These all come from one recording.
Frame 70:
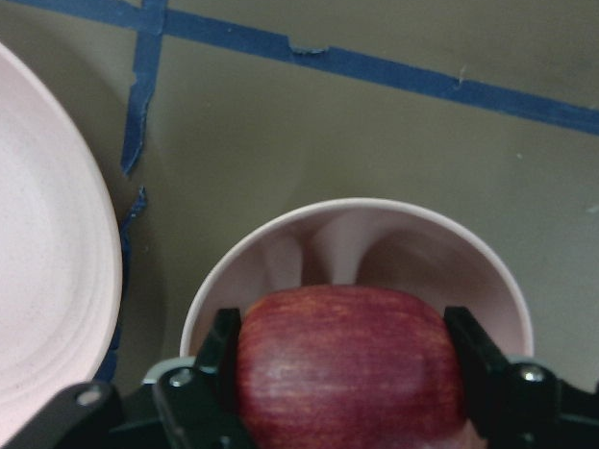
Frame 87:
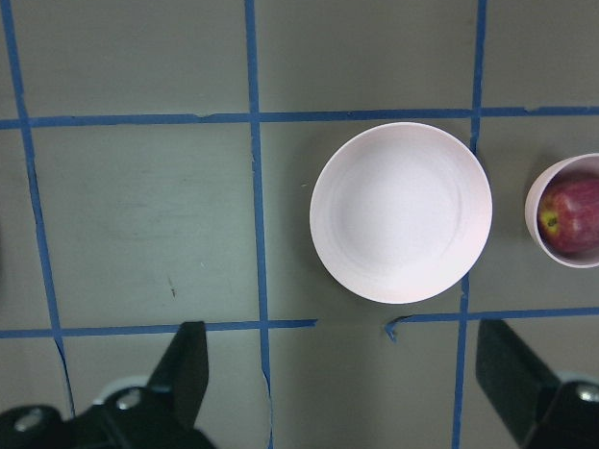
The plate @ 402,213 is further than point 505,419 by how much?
371 mm

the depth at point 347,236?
495 mm

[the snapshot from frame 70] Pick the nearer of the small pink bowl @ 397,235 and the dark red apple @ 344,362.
The dark red apple

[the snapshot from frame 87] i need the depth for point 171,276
508 mm

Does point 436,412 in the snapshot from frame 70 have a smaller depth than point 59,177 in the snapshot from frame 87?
Yes

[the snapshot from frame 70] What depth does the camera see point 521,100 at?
180 mm

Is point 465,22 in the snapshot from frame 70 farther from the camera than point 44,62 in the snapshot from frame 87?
No

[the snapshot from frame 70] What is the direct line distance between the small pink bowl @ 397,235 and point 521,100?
74 mm

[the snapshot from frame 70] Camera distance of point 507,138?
184 mm

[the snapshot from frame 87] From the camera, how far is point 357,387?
548 mm

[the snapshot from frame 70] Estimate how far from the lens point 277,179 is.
189 mm

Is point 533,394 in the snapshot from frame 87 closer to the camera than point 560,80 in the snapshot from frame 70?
Yes

